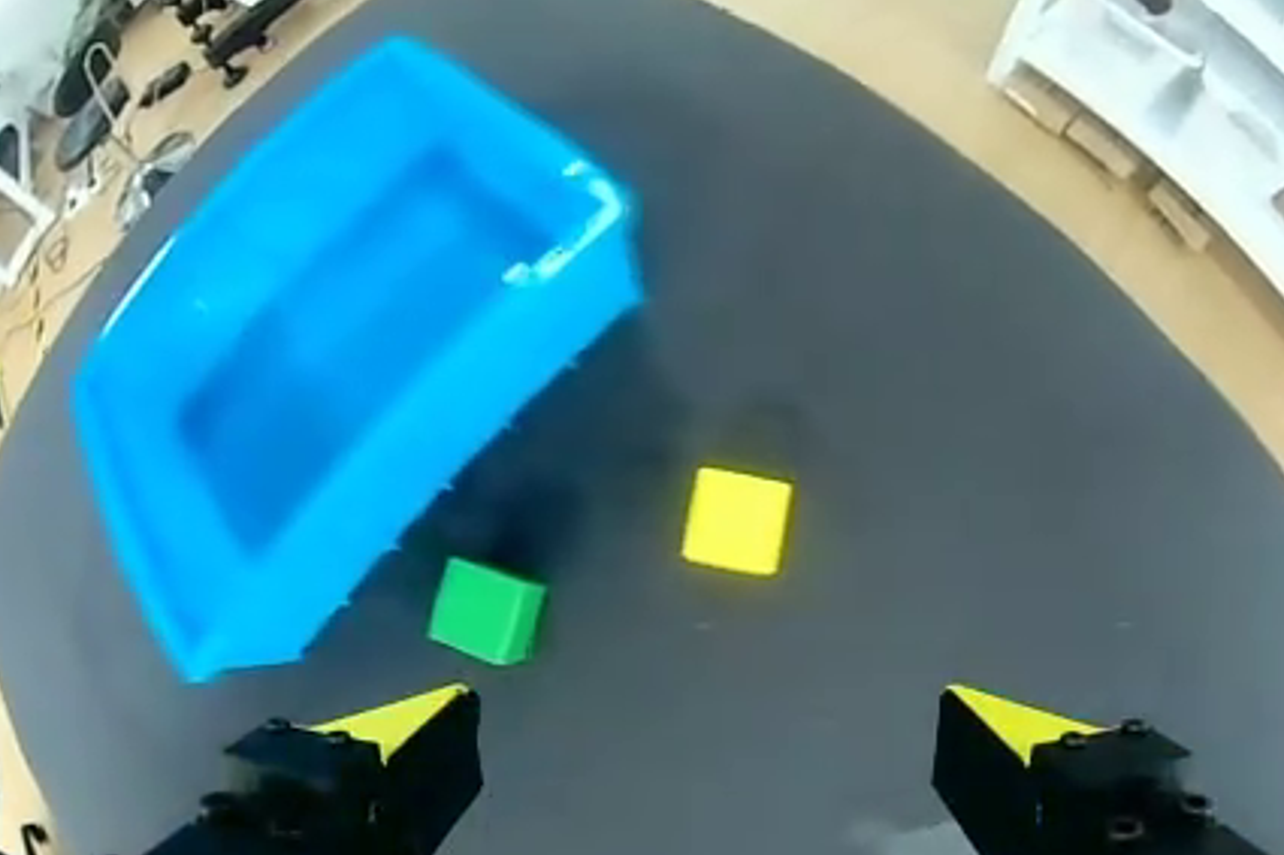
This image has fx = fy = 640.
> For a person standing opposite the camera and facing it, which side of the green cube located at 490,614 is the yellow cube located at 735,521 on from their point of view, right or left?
left
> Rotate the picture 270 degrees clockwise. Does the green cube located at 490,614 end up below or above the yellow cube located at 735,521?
below
